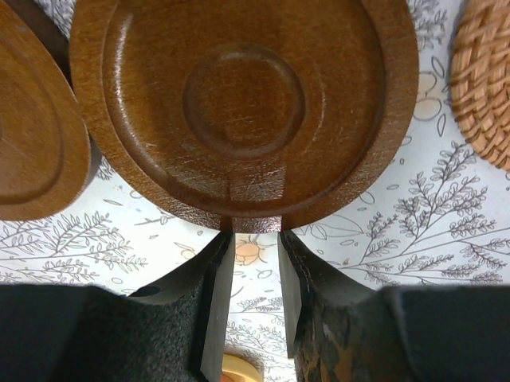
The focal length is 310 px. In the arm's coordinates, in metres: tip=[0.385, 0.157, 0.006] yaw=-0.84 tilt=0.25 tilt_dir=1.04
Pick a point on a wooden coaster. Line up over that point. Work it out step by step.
Wooden coaster: at (250, 115)
Where the gripper would land: (256, 231)
Error right in the picture ≈ -0.001 m
Error up in the picture ≈ 0.062 m
Picture right, in the arm's axes = (cos(yaw), sin(yaw)) = (cos(-0.84), sin(-0.84)) = (0.667, -0.745)
Picture up, in the arm's axes = (-sin(yaw), cos(yaw)) = (0.745, 0.667)
Move = error right × picture right + error up × picture up = -0.001 × (0.667, -0.745) + 0.062 × (0.745, 0.667) = (0.046, 0.042) m
New position = tip + move = (0.385, 0.157) + (0.046, 0.042) = (0.431, 0.199) m
Length of the move = √(0.046² + 0.042²) = 0.062 m
Already lined up (within 0.02 m)? 0.062 ≥ 0.02, so no
